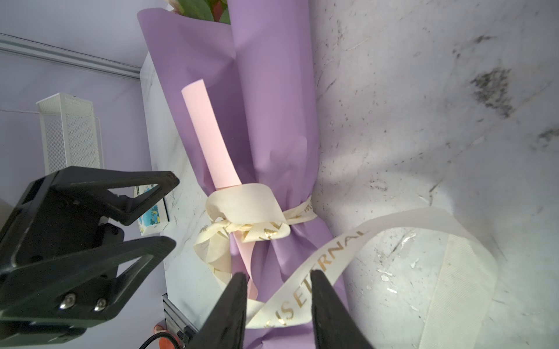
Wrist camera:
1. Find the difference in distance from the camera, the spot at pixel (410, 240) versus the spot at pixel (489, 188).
Looks like 3.0 centimeters.
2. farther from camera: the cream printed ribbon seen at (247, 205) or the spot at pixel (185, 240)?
The spot at pixel (185, 240) is further away.
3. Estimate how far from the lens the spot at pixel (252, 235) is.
14.1 centimeters, roughly.
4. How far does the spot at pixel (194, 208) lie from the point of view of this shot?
The spot at pixel (194, 208) sits about 41.8 centimeters away.
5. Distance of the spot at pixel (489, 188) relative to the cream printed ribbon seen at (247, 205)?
Looks like 15.0 centimeters.
